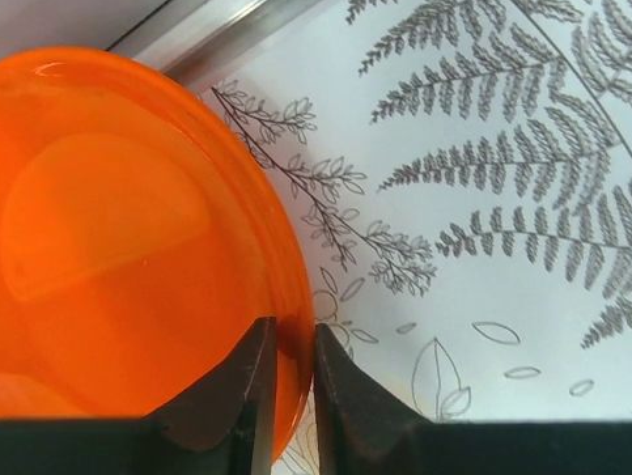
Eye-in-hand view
Estimate the camera's range to point (54,334). (in cm)

17.4

Report the point-to-point distance between point (60,200) and point (470,35). (in cm)

12.9

Depth to point (470,35), please. (in cm)

12.7

